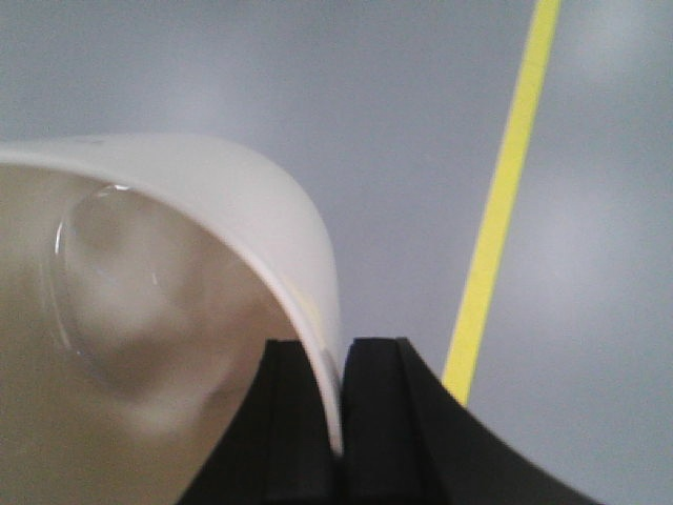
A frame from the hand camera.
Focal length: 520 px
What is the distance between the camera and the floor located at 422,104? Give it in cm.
About 132.6 cm.
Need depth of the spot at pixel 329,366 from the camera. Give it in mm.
About 93 mm.
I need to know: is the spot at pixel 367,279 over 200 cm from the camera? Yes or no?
No.
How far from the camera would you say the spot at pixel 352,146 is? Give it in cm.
About 128.6 cm.
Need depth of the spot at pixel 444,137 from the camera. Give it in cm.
About 128.5 cm.
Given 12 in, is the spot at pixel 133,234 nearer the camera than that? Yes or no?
Yes.
